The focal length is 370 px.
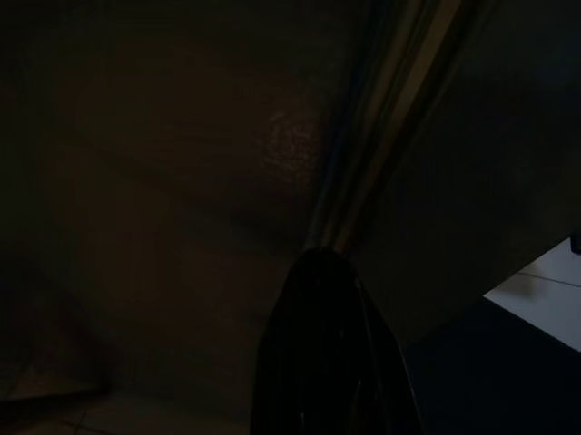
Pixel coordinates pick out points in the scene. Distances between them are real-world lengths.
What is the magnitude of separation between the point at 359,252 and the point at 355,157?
3.7 cm

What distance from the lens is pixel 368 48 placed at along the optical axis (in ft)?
0.211

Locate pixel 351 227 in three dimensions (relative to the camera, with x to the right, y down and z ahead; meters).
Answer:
(0.015, 0.003, 0.099)

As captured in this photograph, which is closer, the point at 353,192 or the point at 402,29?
the point at 402,29

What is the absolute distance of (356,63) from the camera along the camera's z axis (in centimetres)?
6.6

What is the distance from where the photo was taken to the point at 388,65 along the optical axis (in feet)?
0.216

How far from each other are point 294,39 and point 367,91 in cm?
1.6

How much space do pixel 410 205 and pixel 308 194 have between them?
26 mm

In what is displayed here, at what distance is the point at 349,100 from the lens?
71 mm

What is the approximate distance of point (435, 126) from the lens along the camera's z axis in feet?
0.241

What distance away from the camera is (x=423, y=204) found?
90mm

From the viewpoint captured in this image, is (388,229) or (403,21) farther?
(388,229)

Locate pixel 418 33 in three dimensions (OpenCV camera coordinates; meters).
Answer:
(0.021, -0.031, 0.062)

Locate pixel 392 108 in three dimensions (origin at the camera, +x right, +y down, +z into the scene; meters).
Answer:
(0.019, -0.021, 0.071)

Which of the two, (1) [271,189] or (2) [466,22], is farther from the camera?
(1) [271,189]

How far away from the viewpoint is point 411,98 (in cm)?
7.0

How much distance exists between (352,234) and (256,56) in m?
0.053

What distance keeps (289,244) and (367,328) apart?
1.83 inches

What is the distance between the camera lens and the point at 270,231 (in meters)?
0.112

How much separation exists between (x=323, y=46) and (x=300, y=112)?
0.015 meters

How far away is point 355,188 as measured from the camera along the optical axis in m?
0.088
